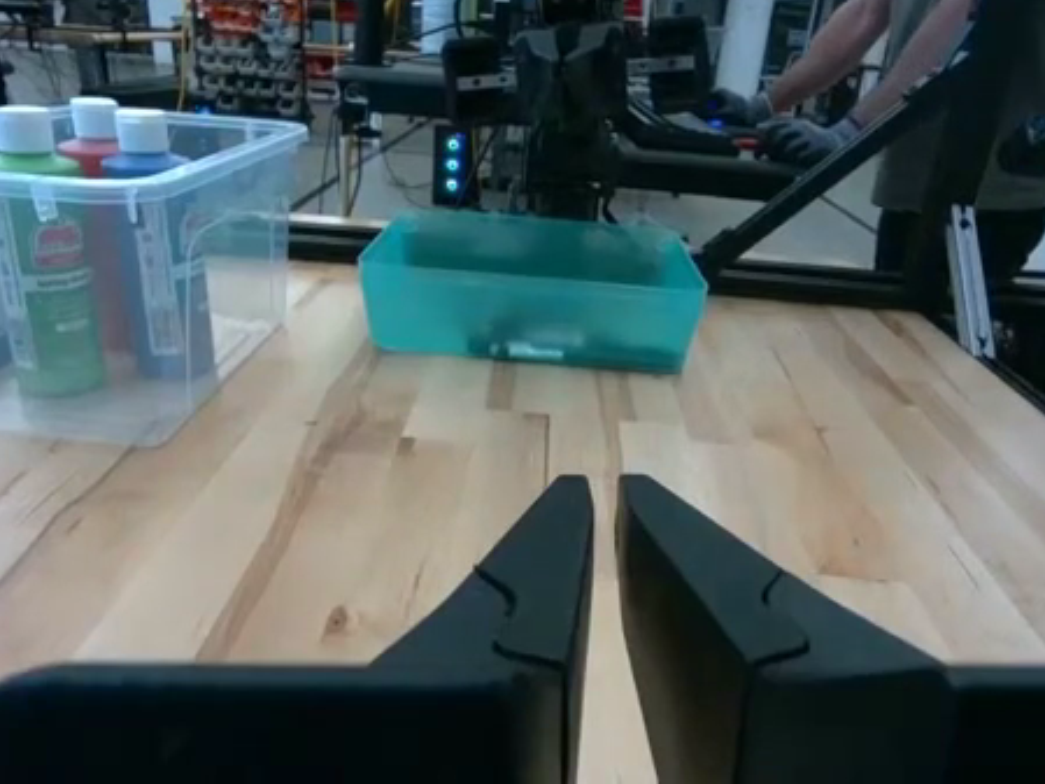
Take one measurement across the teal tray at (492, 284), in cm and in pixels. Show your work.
Physical span ≈ 24.5 cm
Edge pixels: (362, 277), (703, 303)
Apparent span = sqrt((703 - 362)^2 + (303 - 277)^2) = 342 px
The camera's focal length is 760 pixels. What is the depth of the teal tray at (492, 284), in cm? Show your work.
Depth = focal length * physical span / apparent span = 760 * 24.5 / 342 = 54.4 cm
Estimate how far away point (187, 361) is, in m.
0.43
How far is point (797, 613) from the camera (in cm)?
6.6
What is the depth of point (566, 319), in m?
0.55
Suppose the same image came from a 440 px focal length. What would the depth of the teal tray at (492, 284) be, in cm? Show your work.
Depth = focal length * physical span / apparent span = 440 * 24.5 / 342 = 31.5 cm
